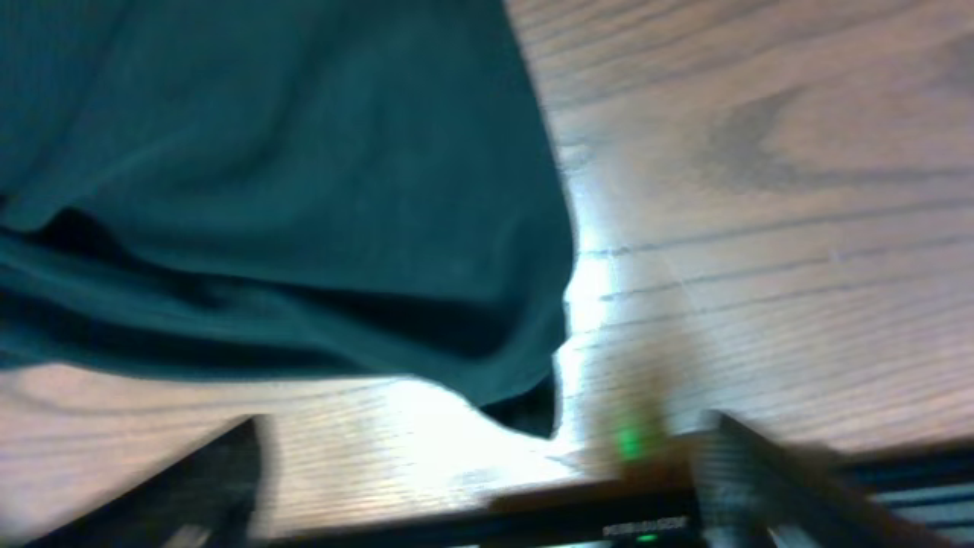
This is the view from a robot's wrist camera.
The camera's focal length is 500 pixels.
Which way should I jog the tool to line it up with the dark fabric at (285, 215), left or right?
left

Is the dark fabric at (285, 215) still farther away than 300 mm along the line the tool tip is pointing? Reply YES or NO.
NO

